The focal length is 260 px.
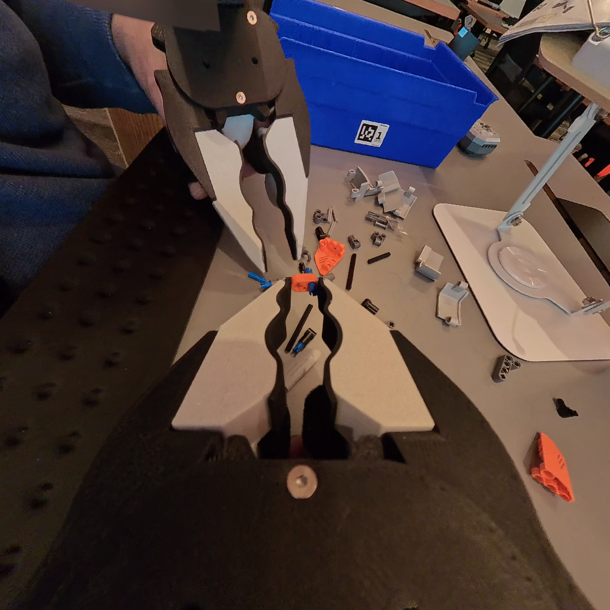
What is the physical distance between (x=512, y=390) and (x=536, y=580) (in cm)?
24.2

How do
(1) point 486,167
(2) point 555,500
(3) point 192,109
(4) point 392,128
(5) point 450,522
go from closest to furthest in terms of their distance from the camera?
(5) point 450,522, (3) point 192,109, (2) point 555,500, (4) point 392,128, (1) point 486,167

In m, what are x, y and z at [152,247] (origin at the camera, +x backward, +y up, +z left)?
(-0.198, 0.045, 0.118)

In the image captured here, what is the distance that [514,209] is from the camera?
32.7 cm

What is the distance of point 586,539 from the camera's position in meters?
0.176

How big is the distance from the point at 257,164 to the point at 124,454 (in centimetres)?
20.7

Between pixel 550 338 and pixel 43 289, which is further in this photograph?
pixel 550 338

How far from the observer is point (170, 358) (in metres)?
0.170

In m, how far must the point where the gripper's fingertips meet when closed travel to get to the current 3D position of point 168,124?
0.125

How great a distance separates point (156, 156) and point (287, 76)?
156mm

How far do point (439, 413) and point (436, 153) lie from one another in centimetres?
44.3

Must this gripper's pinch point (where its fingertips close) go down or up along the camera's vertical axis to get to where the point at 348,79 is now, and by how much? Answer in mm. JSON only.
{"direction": "up", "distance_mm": 245}

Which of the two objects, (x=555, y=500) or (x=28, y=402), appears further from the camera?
(x=555, y=500)

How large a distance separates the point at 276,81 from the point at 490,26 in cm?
434.3

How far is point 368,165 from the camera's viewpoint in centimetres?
37.4

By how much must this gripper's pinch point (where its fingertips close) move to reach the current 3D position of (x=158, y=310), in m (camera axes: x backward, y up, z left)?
(-0.021, -0.019, 0.100)

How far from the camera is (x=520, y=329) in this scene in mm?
263

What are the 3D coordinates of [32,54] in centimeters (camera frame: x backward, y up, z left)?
(-18.8, 18.4, 20.1)

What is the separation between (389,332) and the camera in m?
0.094

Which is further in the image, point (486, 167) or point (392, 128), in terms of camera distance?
point (486, 167)

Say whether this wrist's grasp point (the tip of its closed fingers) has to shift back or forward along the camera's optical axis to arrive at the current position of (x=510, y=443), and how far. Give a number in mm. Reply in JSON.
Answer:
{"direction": "forward", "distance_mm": 48}

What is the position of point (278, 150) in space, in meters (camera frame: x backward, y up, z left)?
(-0.184, 0.111, 0.019)

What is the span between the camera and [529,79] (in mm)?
1963

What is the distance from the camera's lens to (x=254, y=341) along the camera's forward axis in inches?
3.48

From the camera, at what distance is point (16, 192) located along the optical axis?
166 millimetres

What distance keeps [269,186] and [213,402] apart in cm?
20.7

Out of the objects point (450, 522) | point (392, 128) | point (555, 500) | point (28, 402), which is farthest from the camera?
point (392, 128)
